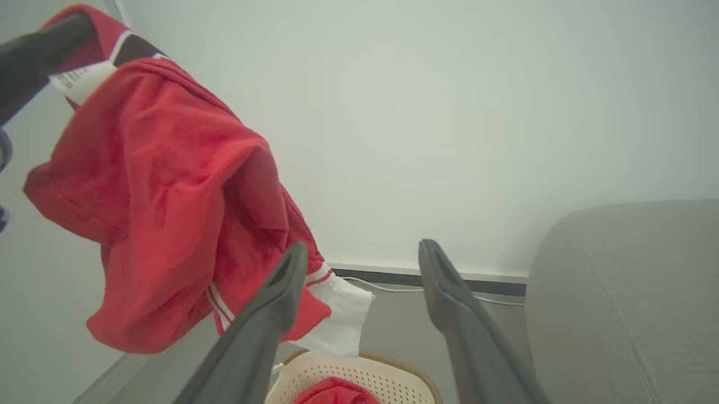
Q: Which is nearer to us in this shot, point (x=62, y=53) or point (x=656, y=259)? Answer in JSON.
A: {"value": "point (x=62, y=53)"}
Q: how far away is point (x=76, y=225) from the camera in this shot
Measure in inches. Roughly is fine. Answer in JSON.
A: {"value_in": 5}
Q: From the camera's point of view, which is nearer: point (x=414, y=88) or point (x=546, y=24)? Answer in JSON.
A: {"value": "point (x=546, y=24)"}
